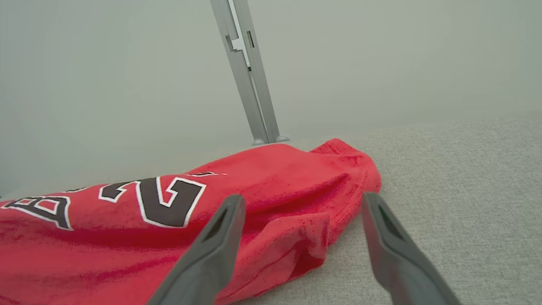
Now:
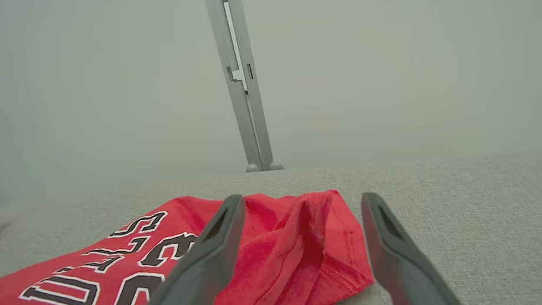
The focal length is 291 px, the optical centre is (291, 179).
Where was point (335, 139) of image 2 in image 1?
[343, 108]
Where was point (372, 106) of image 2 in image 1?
[382, 70]
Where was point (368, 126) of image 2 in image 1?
[378, 93]
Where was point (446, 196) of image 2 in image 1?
[472, 157]
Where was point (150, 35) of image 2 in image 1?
[143, 6]
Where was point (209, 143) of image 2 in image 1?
[213, 119]
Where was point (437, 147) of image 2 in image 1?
[451, 112]
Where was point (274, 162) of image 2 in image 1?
[280, 136]
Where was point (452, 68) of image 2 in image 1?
[468, 24]
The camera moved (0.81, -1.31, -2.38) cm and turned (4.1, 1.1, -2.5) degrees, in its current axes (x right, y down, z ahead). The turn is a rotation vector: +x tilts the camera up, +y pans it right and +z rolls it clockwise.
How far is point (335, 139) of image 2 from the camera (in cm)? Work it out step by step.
Same point in image 1: (343, 108)
Lens distortion: small
With the camera's turn undone = (343, 108) rotated by (-4.1, -1.1, 2.5) degrees = (339, 132)
Disparity in y = 132 − 139 = -7 px, too small to triangulate
Estimated depth ≈ 75.2 cm
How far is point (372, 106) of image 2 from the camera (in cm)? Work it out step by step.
Same point in image 1: (382, 70)
Lens distortion: small
With the camera's turn undone = (382, 70) rotated by (-4.1, -1.1, 2.5) degrees = (378, 98)
Disparity in y = 98 − 106 = -8 px, too small to triangulate
Estimated depth ≈ 70.1 cm
